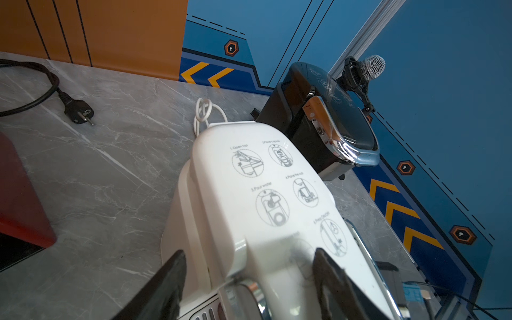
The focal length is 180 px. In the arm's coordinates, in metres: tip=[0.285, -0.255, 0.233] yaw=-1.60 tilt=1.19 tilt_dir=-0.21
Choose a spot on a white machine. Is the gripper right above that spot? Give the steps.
White machine: at (253, 216)
Where the gripper would land: (250, 258)
Error right in the picture ≈ -0.001 m
Error up in the picture ≈ 0.020 m
Picture right, in the arm's axes = (cos(yaw), sin(yaw)) = (cos(-1.60), sin(-1.60)) = (-0.029, -1.000)
Picture up, in the arm's axes = (-sin(yaw), cos(yaw)) = (1.000, -0.029)
Move = error right * picture right + error up * picture up = -0.001 * (-0.029, -1.000) + 0.020 * (1.000, -0.029) = (0.020, 0.000) m
Target = tip + move = (0.285, -0.255) + (0.020, 0.000) = (0.305, -0.255) m
Distance to move = sqrt(0.020^2 + 0.000^2) = 0.02000 m
Lined up (within 0.02 m)? 0.02000 >= 0.02, so no
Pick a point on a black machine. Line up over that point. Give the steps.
Black machine: at (310, 109)
Where the gripper would land: (250, 258)
Error right in the picture ≈ 0.098 m
Error up in the picture ≈ 0.188 m
Picture right, in the arm's axes = (cos(yaw), sin(yaw)) = (cos(-1.60), sin(-1.60)) = (-0.029, -1.000)
Picture up, in the arm's axes = (-sin(yaw), cos(yaw)) = (1.000, -0.029)
Move = error right * picture right + error up * picture up = 0.098 * (-0.029, -1.000) + 0.188 * (1.000, -0.029) = (0.185, -0.103) m
Target = tip + move = (0.285, -0.255) + (0.185, -0.103) = (0.470, -0.358) m
Distance to move = sqrt(0.185^2 + (-0.103)^2) = 0.212 m
Lined up before moving (within 0.02 m)? 0.212 >= 0.02, so no
